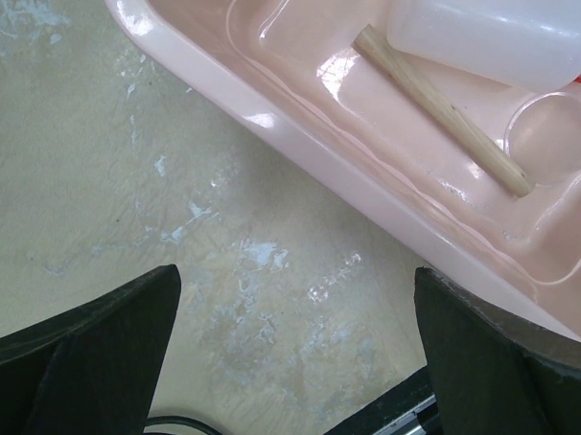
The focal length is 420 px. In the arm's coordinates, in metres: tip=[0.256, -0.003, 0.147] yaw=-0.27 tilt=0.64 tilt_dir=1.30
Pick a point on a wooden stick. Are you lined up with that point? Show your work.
Wooden stick: pixel (371, 44)
Spot straight below the gripper: (304, 201)
Error right in the image ~ 0.041 m
Error up in the image ~ 0.100 m
Image right, in the arm's axes = (cos(yaw), sin(yaw)) = (cos(-0.27), sin(-0.27)) = (0.964, -0.267)
Image up, in the arm's axes = (-sin(yaw), cos(yaw)) = (0.267, 0.964)
Move = error right * image right + error up * image up = 0.041 * (0.964, -0.267) + 0.100 * (0.267, 0.964) = (0.066, 0.085) m
Target = tip + move = (0.256, -0.003) + (0.066, 0.085) = (0.322, 0.082) m
Distance to move = sqrt(0.066**2 + 0.085**2) = 0.108 m
Lined up (within 0.02 m)? 0.108 >= 0.02, so no
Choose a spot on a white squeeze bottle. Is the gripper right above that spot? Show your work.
White squeeze bottle: pixel (518, 28)
Spot straight below the gripper: (304, 201)
Error right in the image ~ 0.111 m
Error up in the image ~ 0.102 m
Image right, in the arm's axes = (cos(yaw), sin(yaw)) = (cos(-0.27), sin(-0.27)) = (0.964, -0.267)
Image up, in the arm's axes = (-sin(yaw), cos(yaw)) = (0.267, 0.964)
Move = error right * image right + error up * image up = 0.111 * (0.964, -0.267) + 0.102 * (0.267, 0.964) = (0.134, 0.069) m
Target = tip + move = (0.256, -0.003) + (0.134, 0.069) = (0.390, 0.066) m
Distance to move = sqrt(0.134**2 + 0.069**2) = 0.151 m
Lined up (within 0.02 m)? 0.151 >= 0.02, so no
